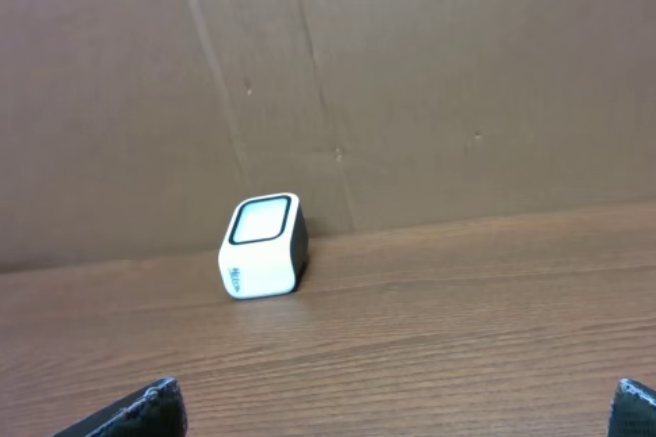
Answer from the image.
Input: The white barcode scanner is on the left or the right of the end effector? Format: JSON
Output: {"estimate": "left"}
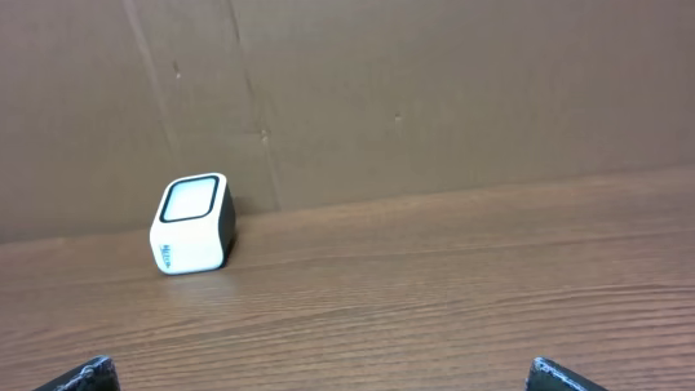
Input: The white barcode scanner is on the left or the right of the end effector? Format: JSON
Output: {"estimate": "left"}
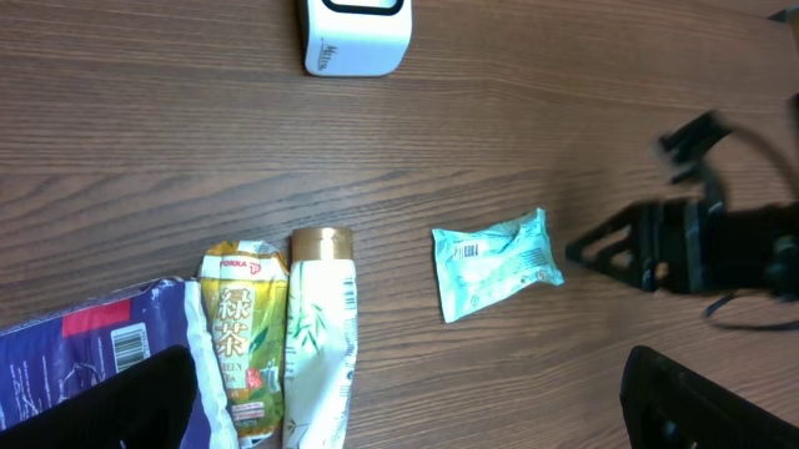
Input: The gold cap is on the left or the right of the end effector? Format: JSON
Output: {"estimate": "left"}
